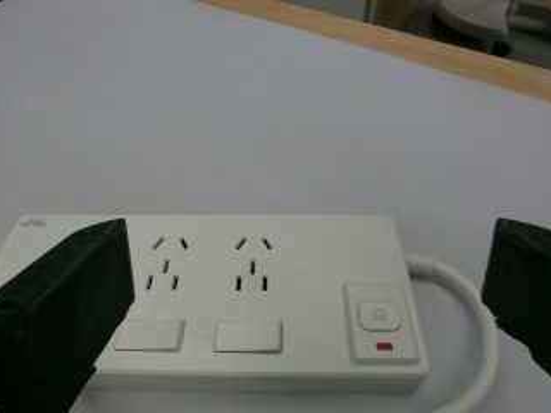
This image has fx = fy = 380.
Prompt: The spot at (0, 59) and the strip at (253, 293): distance? Round it. Don't use digits.
Response: Thirty-nine centimetres

Prompt: Given the strip at (253, 293) and the spot at (0, 59), return the one closer to the camera.
Response: The strip at (253, 293)

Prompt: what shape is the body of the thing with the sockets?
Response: it's a long, flat rectangular block.

Prompt: How far back from the lens is the spot at (390, 224)? Round it. Don't use digits.
Response: Twenty centimetres

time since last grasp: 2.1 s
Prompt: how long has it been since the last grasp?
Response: 2.1 seconds

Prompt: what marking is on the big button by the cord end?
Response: a power symbol

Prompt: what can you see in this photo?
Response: there's a white power strip with a cord on a pale table, dark gripper fingers at the sides, and part of a chair in the background.

Prompt: What's the distance between the spot at (479, 109) and the spot at (390, 224)? Round it. Don't use digits.
Response: Seventeen centimetres

